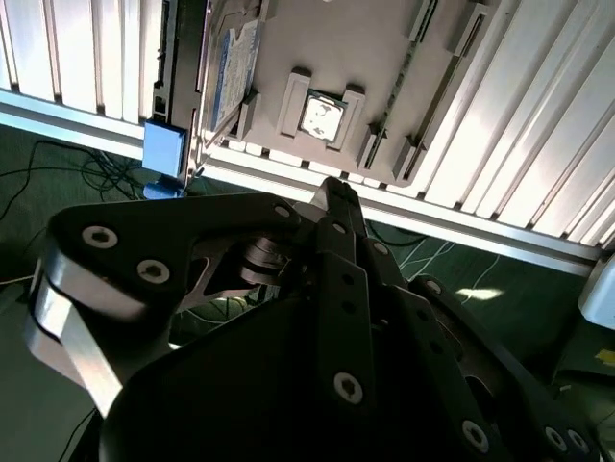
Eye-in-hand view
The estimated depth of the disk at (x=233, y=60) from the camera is 9.1 inches.
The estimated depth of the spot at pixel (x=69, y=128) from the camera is 14.4 inches.
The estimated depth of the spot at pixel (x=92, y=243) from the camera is 2.9 inches.
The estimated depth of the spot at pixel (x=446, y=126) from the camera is 13.4 inches.
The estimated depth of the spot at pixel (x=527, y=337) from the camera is 65.5 inches.
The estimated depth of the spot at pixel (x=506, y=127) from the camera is 13.2 inches.
